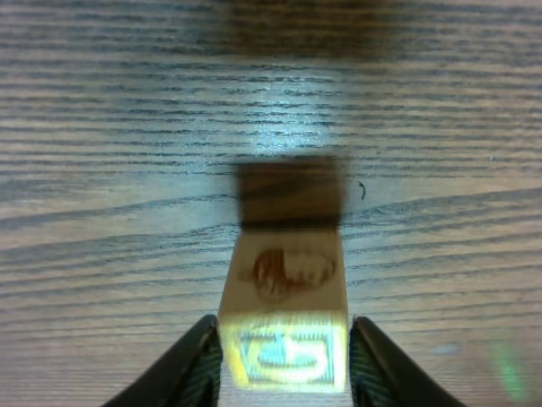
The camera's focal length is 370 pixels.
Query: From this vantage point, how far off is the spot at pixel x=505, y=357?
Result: That's 16.2 cm.
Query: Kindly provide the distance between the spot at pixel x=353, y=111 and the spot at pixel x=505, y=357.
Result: Roughly 15.0 cm in a straight line.
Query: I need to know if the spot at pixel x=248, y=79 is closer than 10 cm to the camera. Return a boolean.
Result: True
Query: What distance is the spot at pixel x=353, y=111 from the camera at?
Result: Depth: 8.3 cm.
